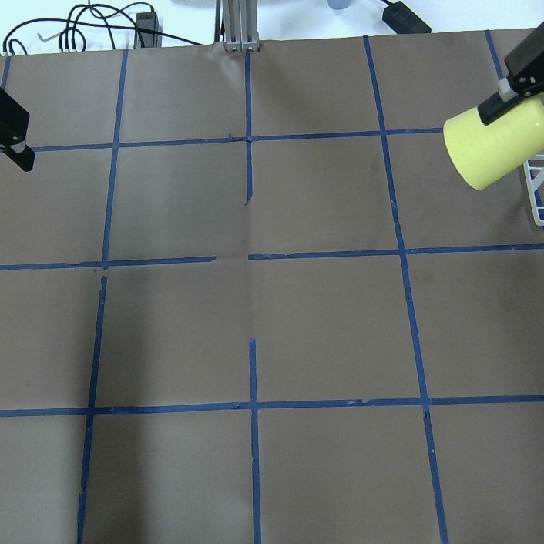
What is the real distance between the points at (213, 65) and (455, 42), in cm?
47.4
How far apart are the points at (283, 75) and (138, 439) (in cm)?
70.9
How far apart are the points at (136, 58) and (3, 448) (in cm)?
76.0
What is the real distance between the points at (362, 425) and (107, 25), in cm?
98.5
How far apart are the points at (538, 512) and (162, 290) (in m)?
0.61
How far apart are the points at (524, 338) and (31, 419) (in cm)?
74.3
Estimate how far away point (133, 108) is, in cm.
102.9
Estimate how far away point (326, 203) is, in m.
0.92
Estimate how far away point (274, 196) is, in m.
0.93
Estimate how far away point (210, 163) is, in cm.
96.1
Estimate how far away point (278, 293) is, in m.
0.86
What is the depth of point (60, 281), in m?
0.89
